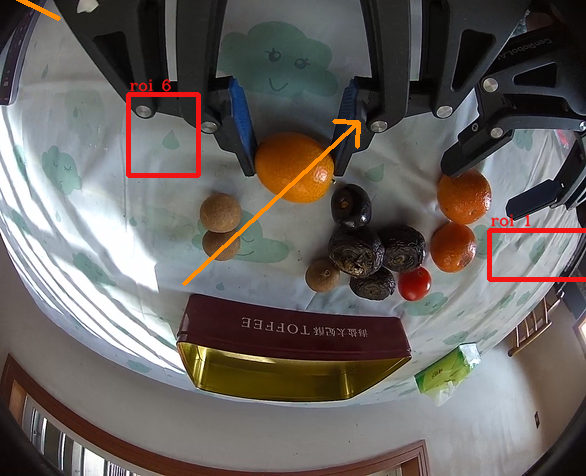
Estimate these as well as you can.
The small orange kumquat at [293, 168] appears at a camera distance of 0.10 metres.
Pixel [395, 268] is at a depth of 0.15 metres.
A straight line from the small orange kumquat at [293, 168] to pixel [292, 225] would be 0.06 metres long.
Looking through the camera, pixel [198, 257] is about 0.17 metres away.
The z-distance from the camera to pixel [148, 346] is 0.27 metres.
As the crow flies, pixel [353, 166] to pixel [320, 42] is 0.08 metres.
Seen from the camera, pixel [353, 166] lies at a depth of 0.13 metres.
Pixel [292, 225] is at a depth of 0.15 metres.
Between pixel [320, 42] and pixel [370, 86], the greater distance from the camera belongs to pixel [320, 42].
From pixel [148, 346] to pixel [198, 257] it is 0.26 metres.
